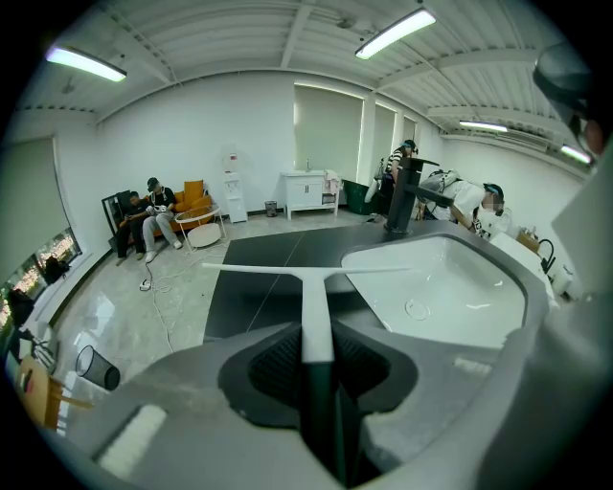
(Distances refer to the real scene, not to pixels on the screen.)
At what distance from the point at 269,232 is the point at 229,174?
3.817ft

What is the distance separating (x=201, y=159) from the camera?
1879mm

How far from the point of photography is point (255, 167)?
2.265 meters

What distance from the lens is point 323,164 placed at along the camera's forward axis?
266.4 centimetres

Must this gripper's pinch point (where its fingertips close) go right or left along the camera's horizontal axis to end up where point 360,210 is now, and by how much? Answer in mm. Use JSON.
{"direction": "right", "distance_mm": 989}

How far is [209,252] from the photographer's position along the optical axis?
1579 mm

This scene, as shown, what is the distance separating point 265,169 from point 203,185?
1.160 metres

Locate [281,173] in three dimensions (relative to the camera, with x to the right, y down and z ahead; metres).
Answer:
(-0.542, -1.404, 2.473)

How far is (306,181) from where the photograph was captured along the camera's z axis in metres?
2.235

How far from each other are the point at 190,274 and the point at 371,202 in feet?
9.819

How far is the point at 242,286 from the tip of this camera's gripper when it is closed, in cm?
13.1

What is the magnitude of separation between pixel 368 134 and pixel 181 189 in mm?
3863

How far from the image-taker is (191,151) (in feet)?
5.720

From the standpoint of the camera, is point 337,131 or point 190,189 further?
point 337,131

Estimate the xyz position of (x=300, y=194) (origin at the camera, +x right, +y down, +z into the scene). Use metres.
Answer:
(-0.169, -0.914, 2.328)

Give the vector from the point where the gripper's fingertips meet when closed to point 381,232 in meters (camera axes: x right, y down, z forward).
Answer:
(0.167, -0.096, 0.223)

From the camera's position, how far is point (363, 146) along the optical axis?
265.2 cm

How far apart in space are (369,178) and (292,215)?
2013 mm

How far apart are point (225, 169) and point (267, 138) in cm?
90.7

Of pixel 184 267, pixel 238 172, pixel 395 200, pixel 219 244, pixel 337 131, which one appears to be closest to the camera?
pixel 395 200

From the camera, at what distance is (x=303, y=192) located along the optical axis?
2.328 meters

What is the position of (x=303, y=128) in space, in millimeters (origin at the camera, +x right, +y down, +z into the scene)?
(-132, -2208, 2190)

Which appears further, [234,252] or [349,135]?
[349,135]

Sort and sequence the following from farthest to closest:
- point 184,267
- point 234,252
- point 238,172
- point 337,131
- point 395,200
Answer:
point 337,131 → point 238,172 → point 184,267 → point 395,200 → point 234,252

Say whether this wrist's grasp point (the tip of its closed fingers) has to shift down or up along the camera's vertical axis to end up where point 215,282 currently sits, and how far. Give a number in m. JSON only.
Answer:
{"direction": "down", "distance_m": 0.259}

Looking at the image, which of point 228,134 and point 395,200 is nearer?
point 395,200

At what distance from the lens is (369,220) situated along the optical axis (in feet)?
8.140
